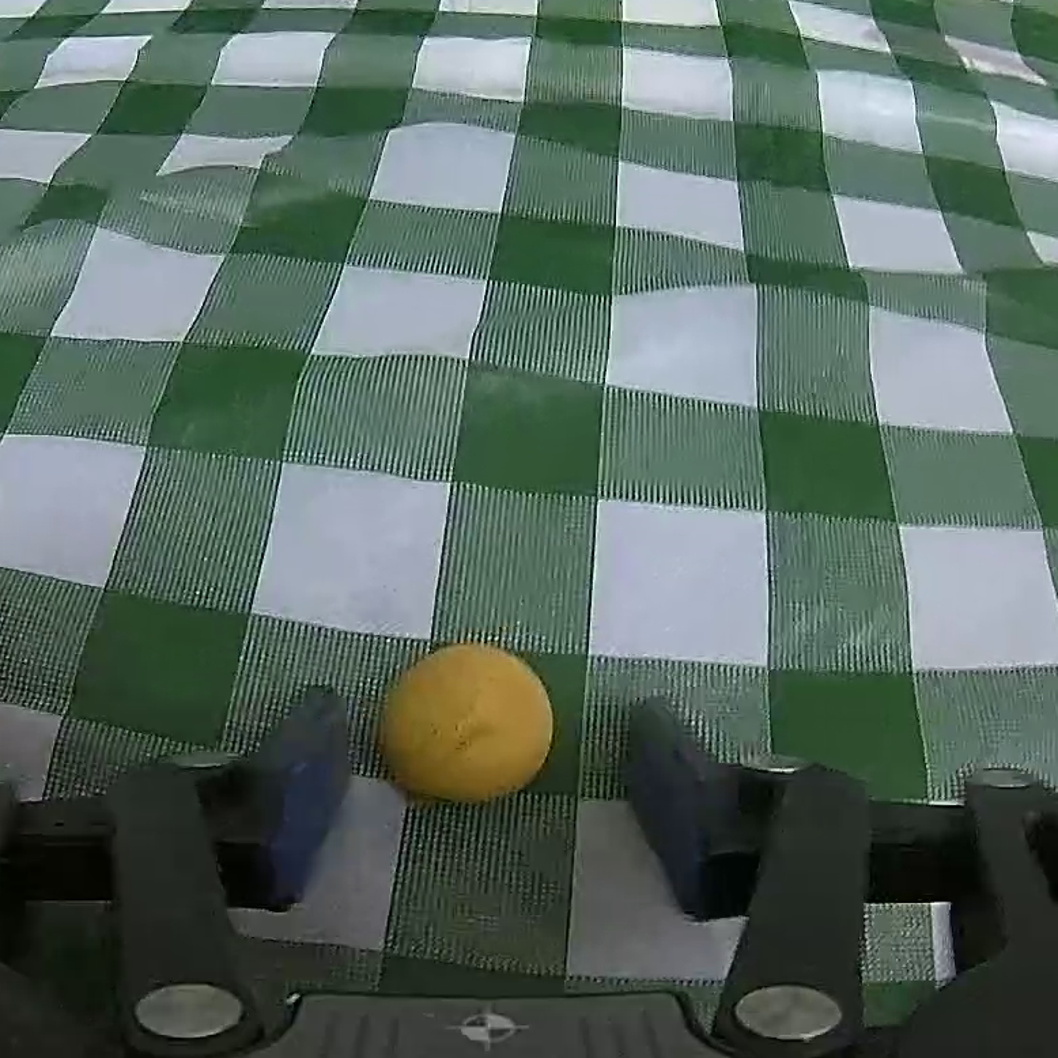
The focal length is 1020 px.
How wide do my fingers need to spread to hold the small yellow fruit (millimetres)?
28 mm wide.
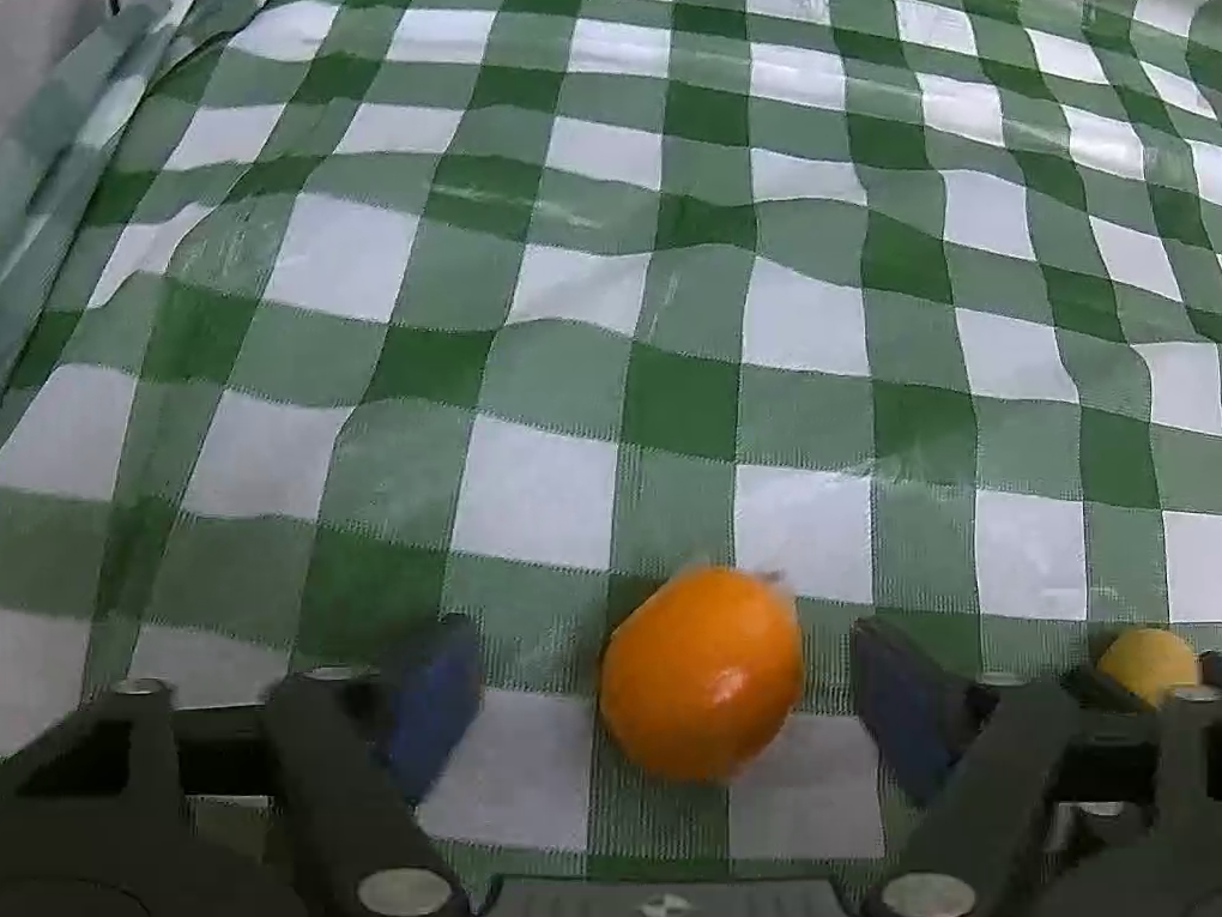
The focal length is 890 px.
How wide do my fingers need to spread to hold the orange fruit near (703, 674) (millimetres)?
43 mm wide.
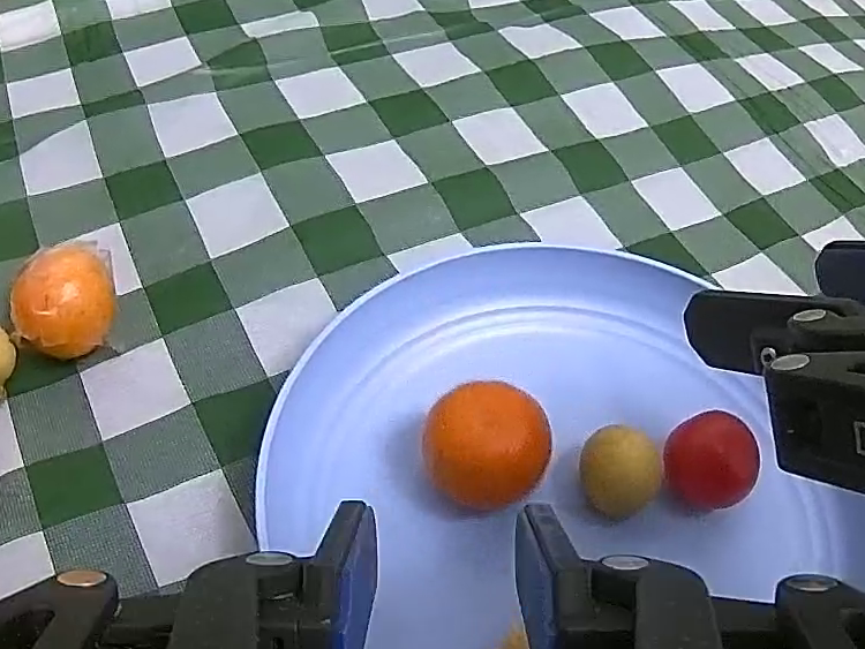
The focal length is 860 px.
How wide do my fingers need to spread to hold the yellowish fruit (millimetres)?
27 mm wide.
